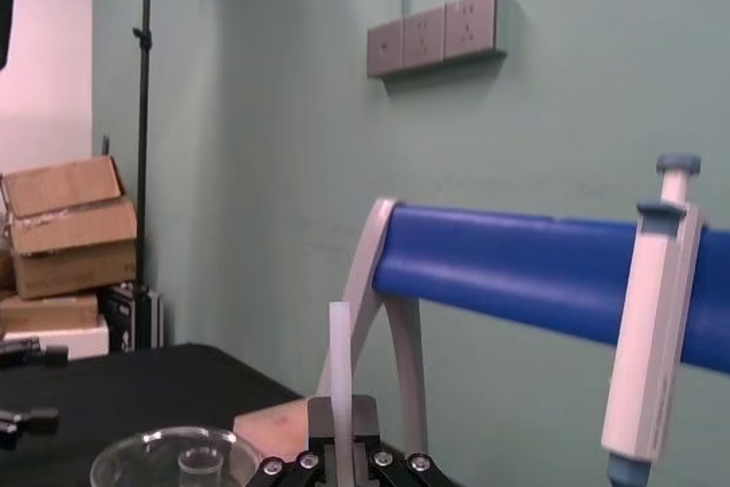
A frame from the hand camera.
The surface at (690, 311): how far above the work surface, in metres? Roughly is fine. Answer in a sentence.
It's 0.23 metres up.
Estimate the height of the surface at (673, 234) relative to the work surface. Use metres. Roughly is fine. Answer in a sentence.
It's 0.26 metres up.
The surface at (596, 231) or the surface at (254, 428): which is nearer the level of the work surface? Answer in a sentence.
It's the surface at (254, 428).
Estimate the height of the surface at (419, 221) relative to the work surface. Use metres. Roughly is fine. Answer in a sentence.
It's 0.26 metres up.
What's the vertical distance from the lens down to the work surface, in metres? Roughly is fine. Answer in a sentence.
The camera is at 0.28 metres.
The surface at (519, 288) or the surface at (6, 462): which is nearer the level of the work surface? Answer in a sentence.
The surface at (6, 462) is lower.
